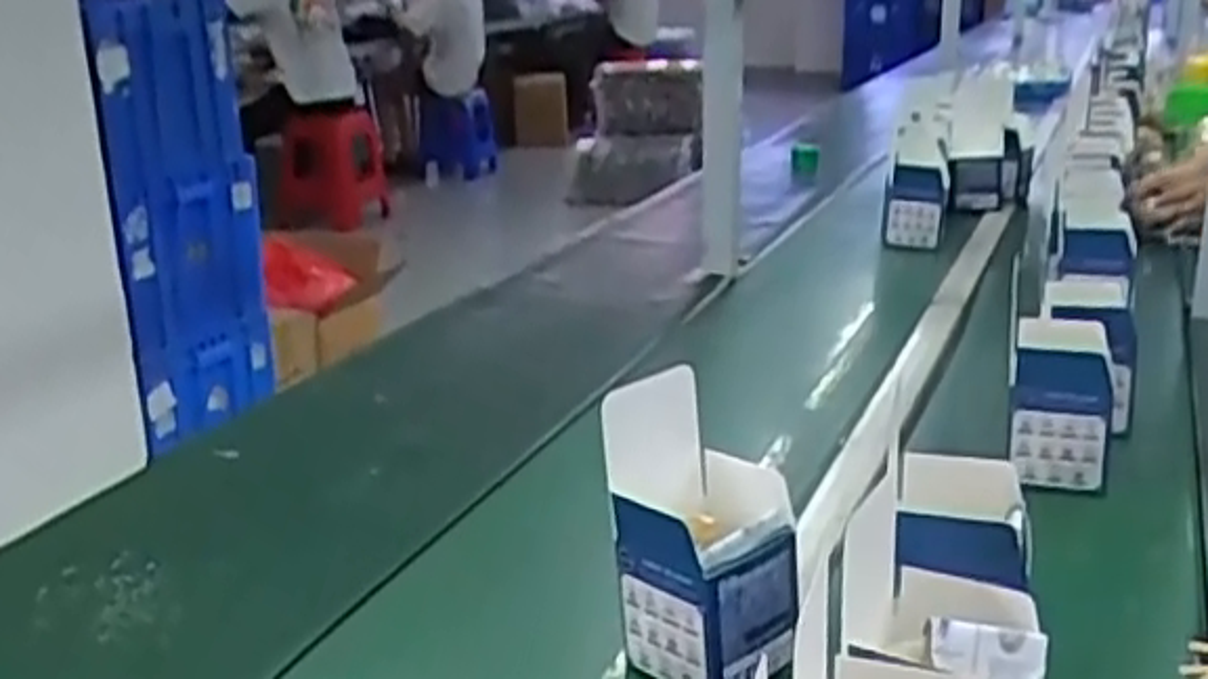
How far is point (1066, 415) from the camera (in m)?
1.000
